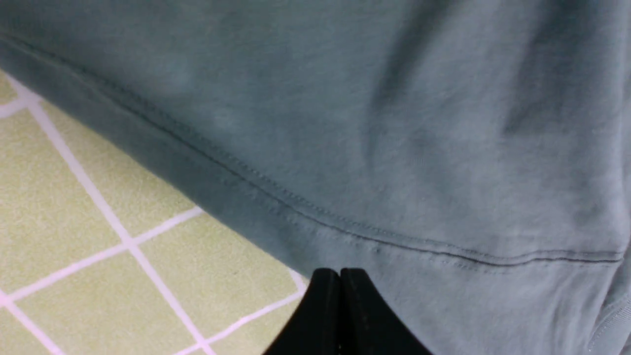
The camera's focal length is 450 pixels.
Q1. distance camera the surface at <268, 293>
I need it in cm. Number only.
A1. 15.6

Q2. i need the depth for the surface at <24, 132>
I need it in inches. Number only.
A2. 4.4

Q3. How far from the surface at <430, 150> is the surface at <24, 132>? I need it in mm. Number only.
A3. 116

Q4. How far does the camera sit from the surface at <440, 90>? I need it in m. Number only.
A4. 0.142

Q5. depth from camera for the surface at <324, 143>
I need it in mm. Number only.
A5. 136

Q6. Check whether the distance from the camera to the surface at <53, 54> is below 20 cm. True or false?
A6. true

